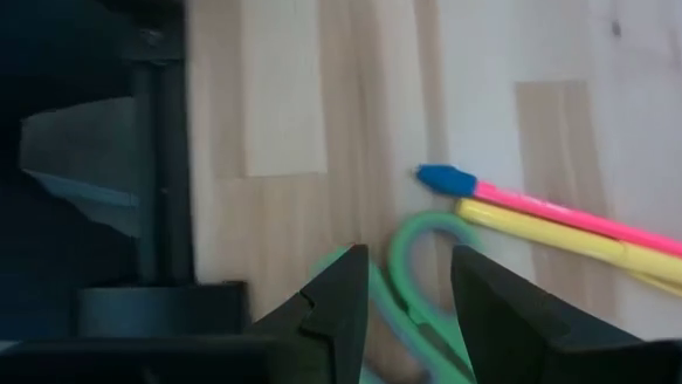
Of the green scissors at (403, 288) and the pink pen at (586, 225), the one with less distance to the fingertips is the green scissors.
